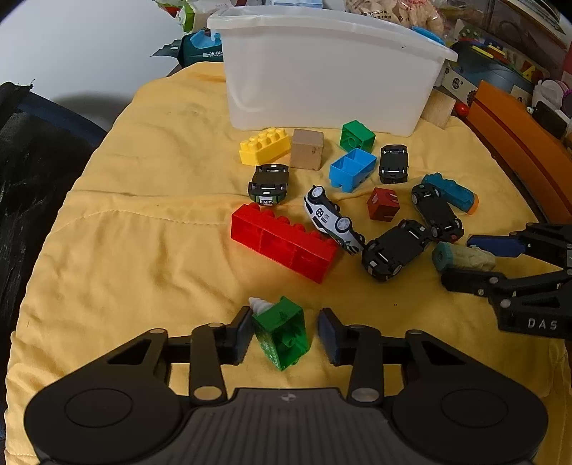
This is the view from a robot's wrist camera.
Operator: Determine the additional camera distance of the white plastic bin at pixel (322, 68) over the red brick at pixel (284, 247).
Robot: approximately 0.044 meters
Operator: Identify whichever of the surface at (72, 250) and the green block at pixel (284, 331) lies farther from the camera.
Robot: the surface at (72, 250)
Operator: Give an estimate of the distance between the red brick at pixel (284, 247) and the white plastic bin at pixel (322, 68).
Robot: approximately 0.193 meters
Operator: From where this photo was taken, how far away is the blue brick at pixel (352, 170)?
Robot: approximately 0.231 meters
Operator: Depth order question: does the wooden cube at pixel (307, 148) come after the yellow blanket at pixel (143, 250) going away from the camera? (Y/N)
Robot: Y
